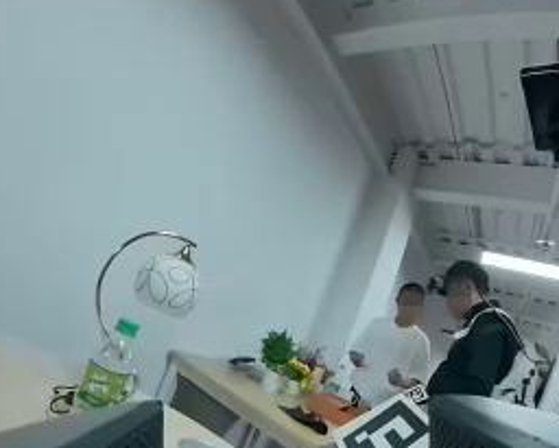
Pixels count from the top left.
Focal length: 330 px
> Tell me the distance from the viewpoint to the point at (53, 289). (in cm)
about 103.5 cm
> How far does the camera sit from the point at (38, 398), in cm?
about 48.4 cm
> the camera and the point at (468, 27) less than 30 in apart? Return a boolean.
false
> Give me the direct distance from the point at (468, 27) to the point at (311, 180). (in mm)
about 1240 mm
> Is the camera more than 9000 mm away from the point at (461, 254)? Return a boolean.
false
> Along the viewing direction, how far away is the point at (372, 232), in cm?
about 249.6 cm
